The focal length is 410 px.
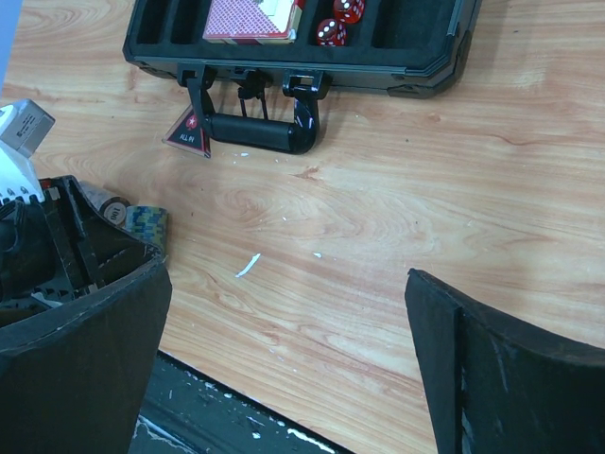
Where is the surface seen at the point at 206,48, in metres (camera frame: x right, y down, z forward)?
(-0.085, -0.157, 0.355)

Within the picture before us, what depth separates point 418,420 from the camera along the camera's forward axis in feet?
0.940

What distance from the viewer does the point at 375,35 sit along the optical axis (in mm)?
282

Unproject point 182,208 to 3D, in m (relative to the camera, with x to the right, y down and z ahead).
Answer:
(-0.124, -0.019, 0.420)

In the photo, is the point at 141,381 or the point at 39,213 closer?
the point at 141,381

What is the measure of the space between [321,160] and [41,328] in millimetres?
283

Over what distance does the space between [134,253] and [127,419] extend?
27.4 centimetres

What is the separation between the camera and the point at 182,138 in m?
0.421

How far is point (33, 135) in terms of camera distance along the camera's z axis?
299 mm

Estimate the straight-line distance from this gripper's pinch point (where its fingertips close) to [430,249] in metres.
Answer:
0.177

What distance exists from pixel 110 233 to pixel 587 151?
0.358 m

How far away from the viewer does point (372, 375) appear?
0.306m

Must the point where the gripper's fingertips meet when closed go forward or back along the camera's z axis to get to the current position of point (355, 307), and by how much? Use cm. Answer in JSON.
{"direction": "forward", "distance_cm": 16.9}

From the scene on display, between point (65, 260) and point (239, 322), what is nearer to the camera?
point (65, 260)

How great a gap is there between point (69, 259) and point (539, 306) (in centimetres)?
33.2

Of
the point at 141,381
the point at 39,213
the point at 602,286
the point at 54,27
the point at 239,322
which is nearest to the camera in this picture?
the point at 141,381

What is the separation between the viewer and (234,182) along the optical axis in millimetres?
392

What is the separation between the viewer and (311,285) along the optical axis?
1.113 ft

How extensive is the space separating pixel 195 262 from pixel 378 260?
189 mm

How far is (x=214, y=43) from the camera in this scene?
35.0cm

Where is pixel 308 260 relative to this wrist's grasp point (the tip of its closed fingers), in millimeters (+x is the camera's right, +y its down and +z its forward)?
(11, 11, 194)

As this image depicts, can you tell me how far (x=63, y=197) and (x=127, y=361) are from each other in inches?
9.37

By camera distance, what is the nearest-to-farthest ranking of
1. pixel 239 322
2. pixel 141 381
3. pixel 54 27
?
pixel 141 381 → pixel 239 322 → pixel 54 27

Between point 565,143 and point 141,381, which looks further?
point 565,143

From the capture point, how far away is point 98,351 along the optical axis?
9.8 cm

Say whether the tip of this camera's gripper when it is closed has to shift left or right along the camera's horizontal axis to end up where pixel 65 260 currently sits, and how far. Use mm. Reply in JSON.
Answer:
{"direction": "left", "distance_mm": 171}

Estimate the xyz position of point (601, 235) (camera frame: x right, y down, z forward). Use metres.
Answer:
(0.185, 0.005, 0.248)
